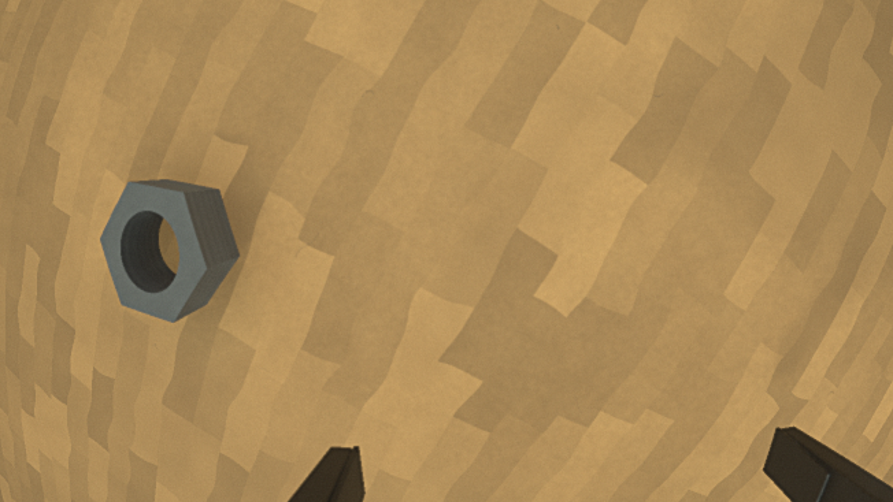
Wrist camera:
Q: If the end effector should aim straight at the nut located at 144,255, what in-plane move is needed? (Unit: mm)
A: 115 millimetres to the left, then 50 millimetres up
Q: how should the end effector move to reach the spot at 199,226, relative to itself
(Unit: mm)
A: 90 millimetres to the left, then 57 millimetres up, then 6 millimetres forward
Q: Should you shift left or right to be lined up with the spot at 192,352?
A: Left
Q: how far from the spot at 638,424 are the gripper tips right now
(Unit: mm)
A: 31 millimetres
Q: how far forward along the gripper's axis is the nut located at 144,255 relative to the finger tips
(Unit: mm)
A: 14 millimetres
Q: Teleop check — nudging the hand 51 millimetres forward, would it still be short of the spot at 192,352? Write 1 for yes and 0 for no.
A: 0
